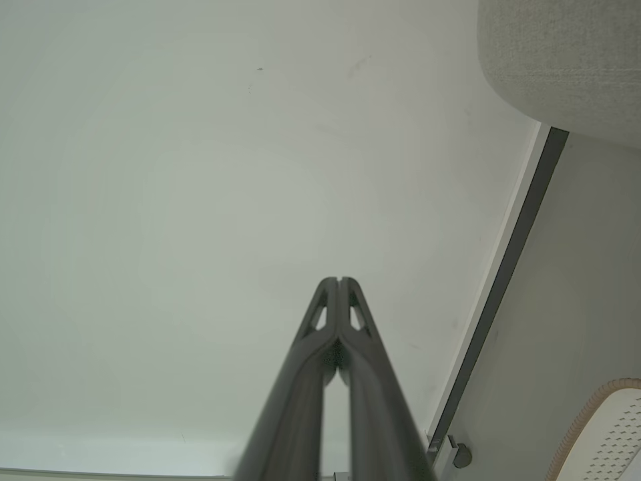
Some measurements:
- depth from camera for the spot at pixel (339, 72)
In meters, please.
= 0.570
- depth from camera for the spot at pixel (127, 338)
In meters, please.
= 0.816
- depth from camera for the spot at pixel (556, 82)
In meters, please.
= 0.240
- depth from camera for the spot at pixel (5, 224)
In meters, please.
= 0.680
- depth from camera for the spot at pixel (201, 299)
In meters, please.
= 0.771
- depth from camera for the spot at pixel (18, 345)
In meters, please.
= 0.819
